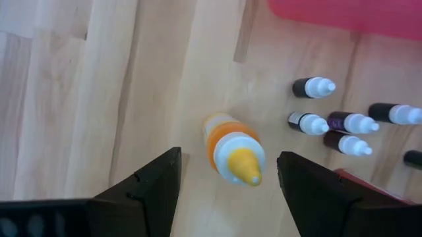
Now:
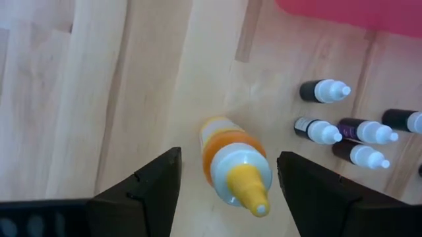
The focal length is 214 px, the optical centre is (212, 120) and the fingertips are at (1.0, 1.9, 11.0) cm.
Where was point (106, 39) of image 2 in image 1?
[117, 44]
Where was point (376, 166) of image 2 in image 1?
[361, 153]
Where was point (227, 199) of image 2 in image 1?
[229, 179]
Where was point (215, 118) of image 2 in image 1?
[216, 114]
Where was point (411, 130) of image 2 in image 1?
[393, 121]
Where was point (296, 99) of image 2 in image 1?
[289, 95]
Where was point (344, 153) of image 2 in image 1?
[333, 143]
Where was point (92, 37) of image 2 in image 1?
[105, 43]
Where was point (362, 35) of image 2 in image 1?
[348, 37]
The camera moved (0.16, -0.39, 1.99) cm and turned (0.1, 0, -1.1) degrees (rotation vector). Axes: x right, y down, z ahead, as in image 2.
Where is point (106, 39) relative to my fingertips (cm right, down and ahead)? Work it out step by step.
In image 1: (117, 44)
Lens distortion: small
With the camera's turn undone = (117, 44) rotated by (-0.1, 0, 1.1) degrees = (119, 43)
Disparity in x = 119 − 106 = 13 px
Pixels from centre = 119 − 212 = -93 px
Depth = (focal length × move right − pixels from centre × move ahead) / disparity = (214 × 0.16 − (-93) × 1.99) / 13 = (34.24 − (-185.07)) / 13 = 219.31 / 13 = 16.9 cm
Right of the camera = (x − centre x) × depth / focal length = (106 − 212) × 16.9 / 214 = -8.4 cm
Down from the camera = (y − centre y) × depth / focal length = (39 − 120) × 16.9 / 214 = -6.4 cm
Offset = (right, down, depth) − fingertips = (-8.4, -6.4, 16.9) − (1.0, 1.9, 11.0) = (-9.4, -8.3, 5.9) cm
If I closed now, would that point be between the fingertips? no
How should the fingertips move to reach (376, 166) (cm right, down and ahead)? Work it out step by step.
In image 1: (361, 153)
Lens distortion: small
With the camera's turn undone = (361, 153) rotated by (-0.1, 0, 1.1) degrees = (360, 156)
Disparity in x = 360 − 376 = -16 px
Pixels from centre = 360 − 212 = 148 px
Depth = (focal length × move right − pixels from centre × move ahead) / disparity = (214 × 0.16 − 148 × 1.99) / (-16) = (34.24 − 294.52) / (-16) = -260.28 / (-16) = 16.3 cm
Right of the camera ≈ 12.7 cm
Down from the camera ≈ 3.6 cm
Offset = (right, down, depth) − fingertips = (12.7, 3.6, 16.3) − (1.0, 1.9, 11.0) = (11.7, 1.7, 5.3) cm
If I closed now, would that point be between the fingertips? no
